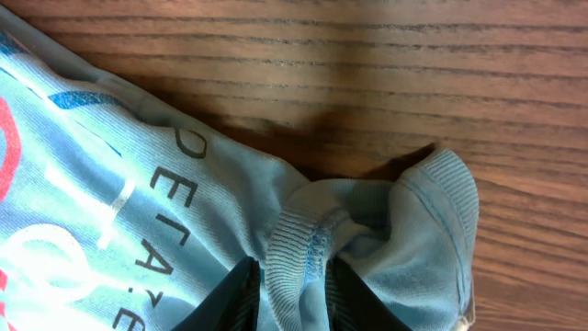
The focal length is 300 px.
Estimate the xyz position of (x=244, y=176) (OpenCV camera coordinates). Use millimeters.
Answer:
(-19, 5, 122)

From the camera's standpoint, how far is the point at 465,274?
0.115 m

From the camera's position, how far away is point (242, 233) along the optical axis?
116 mm

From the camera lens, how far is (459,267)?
0.113 m

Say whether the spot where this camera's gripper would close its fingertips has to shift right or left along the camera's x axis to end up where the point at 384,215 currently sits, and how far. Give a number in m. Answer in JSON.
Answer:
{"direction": "right", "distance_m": 0.039}

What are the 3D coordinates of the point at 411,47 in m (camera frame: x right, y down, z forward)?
(0.043, -0.042, 0.107)

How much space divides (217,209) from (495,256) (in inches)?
5.04

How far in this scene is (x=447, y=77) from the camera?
11.0 cm

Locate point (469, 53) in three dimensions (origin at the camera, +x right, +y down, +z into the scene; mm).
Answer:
(64, -39, 105)

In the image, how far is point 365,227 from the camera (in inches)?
4.55

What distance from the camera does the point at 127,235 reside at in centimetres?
11.7

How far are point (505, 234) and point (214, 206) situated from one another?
0.128 metres

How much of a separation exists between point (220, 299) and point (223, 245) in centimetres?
5.1

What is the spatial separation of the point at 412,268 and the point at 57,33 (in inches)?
6.67

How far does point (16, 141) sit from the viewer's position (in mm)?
117

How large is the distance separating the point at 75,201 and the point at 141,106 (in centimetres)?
4.7

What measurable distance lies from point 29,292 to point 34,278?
1.0 cm

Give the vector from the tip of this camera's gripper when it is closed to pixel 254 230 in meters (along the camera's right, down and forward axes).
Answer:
(-0.015, -0.008, 0.025)

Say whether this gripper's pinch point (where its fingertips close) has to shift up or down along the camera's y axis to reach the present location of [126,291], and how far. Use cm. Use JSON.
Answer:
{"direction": "down", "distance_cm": 2.0}

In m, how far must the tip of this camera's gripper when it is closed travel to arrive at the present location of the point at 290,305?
0.022

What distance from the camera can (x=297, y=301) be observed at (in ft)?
0.354

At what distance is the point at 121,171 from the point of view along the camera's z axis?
0.379 ft
